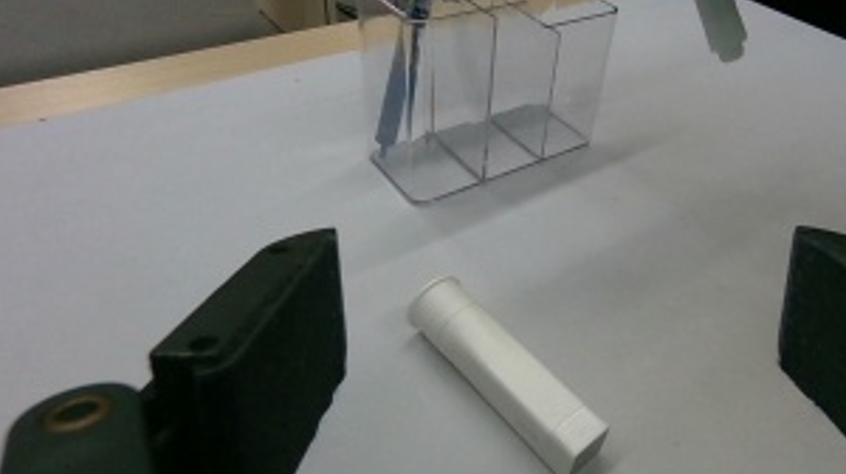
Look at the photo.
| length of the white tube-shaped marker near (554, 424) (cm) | 8.9 |
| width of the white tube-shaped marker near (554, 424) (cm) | 2.2 |
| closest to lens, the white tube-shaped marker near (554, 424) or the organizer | white tube-shaped marker |
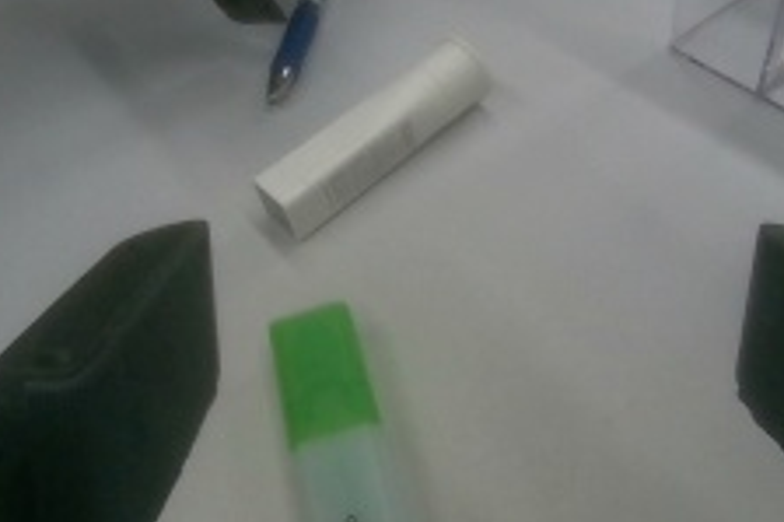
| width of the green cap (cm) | 2.2 |
